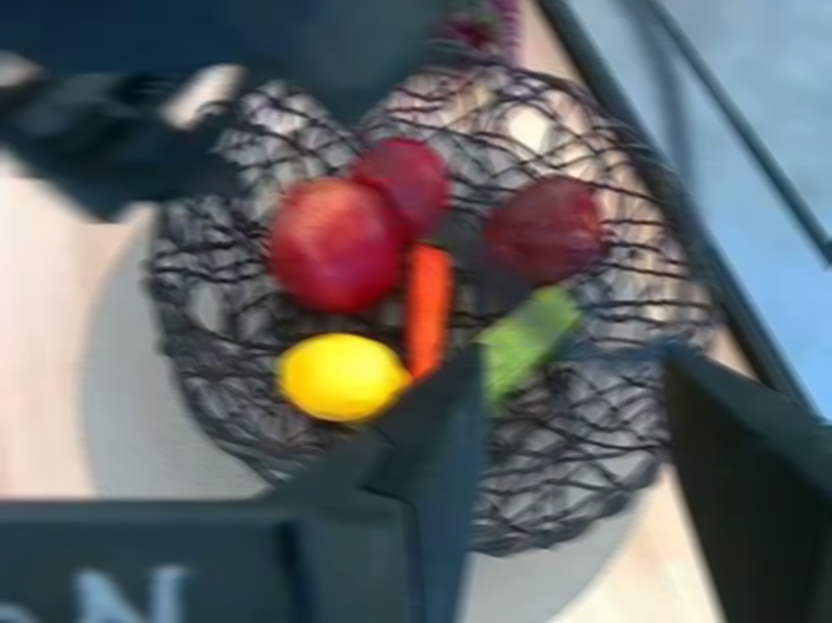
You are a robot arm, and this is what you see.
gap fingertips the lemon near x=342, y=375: 264 mm.
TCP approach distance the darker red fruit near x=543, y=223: 290 mm.
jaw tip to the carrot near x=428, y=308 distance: 290 mm.
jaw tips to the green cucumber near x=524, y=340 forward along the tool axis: 257 mm.
